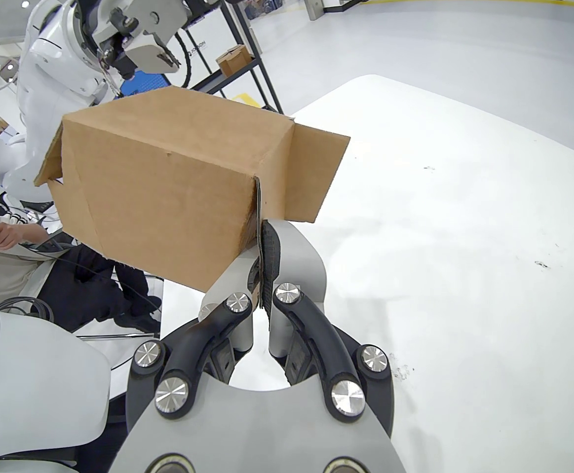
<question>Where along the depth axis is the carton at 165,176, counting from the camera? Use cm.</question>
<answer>Depth: 9.2 cm.</answer>
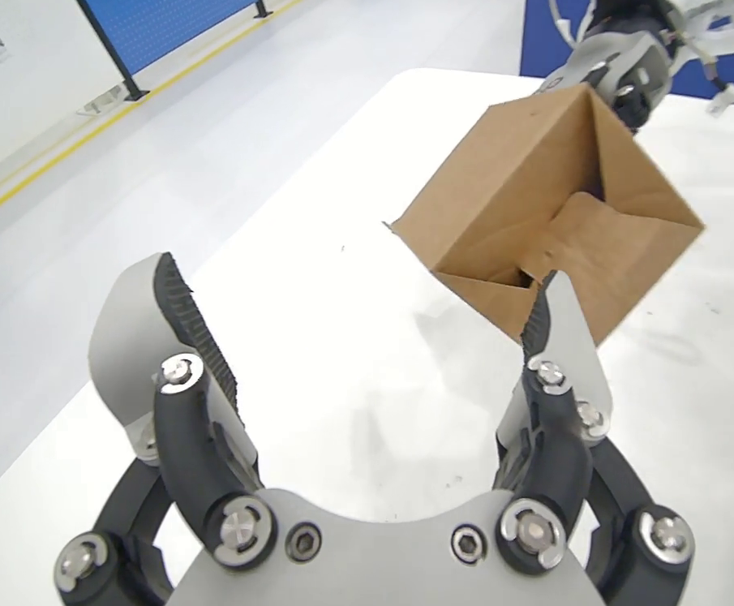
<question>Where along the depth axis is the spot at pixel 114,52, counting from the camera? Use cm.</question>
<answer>Depth: 247.8 cm.</answer>
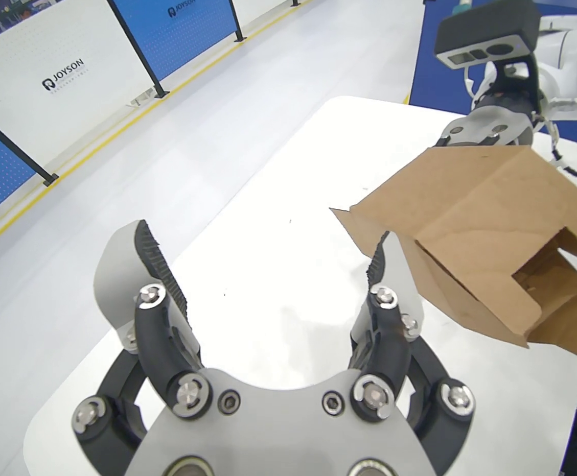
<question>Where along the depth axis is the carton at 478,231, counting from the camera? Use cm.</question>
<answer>Depth: 12.0 cm.</answer>
